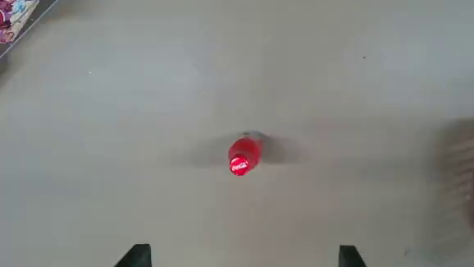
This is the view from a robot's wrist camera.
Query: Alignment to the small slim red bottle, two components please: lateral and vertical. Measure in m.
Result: left: 0.025m, up: 0.003m
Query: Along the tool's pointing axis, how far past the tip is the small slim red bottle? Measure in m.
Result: approximately 0.313m
